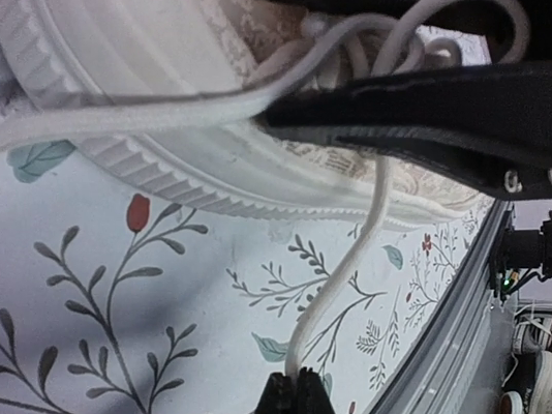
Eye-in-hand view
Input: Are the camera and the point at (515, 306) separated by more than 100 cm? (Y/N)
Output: N.
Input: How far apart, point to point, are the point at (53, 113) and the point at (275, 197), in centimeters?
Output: The distance of the point at (53, 113) from the point at (275, 197) is about 6.3 cm.
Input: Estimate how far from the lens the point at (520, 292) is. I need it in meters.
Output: The z-distance from the camera to the point at (520, 292) is 0.675 m.
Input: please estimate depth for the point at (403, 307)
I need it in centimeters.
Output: Measured from the camera, the point at (403, 307) is 21.7 cm away.
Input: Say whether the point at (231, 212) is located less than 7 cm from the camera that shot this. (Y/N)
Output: N.
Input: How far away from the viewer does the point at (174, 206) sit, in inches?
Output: The point at (174, 206) lies at roughly 4.3 in from the camera.
